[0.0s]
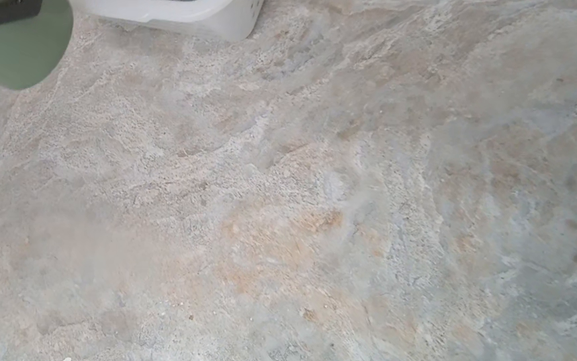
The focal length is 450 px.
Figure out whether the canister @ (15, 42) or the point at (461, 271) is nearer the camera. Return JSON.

{"estimate": "canister @ (15, 42)"}

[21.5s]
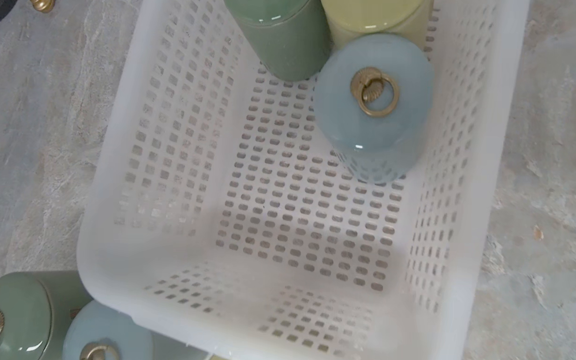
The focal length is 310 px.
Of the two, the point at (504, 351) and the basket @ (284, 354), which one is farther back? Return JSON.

{"estimate": "point at (504, 351)"}

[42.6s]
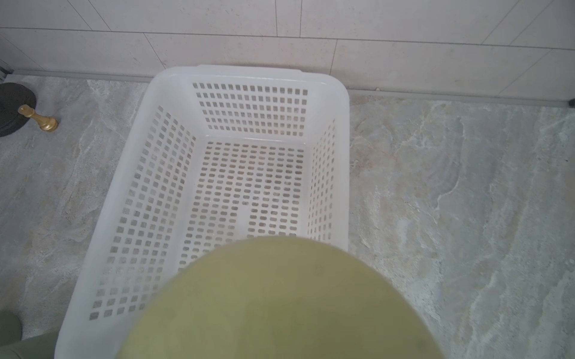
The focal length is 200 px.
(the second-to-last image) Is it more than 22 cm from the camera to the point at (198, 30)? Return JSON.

{"estimate": true}

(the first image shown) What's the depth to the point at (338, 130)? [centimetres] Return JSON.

{"estimate_cm": 35.1}

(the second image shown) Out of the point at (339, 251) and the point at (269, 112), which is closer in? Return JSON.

{"estimate": "point at (339, 251)"}

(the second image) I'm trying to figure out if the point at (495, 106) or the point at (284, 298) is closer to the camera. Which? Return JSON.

{"estimate": "point at (495, 106)"}

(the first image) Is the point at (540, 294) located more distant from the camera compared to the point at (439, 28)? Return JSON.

{"estimate": false}

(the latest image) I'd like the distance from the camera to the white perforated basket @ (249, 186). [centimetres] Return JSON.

{"estimate_cm": 34.6}

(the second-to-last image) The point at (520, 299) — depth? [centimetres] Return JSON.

{"estimate_cm": 22.9}

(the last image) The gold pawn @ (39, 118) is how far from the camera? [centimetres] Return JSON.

{"estimate_cm": 38.5}

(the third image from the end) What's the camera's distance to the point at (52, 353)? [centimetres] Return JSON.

{"estimate_cm": 37.1}

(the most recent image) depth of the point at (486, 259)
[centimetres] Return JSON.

{"estimate_cm": 28.7}

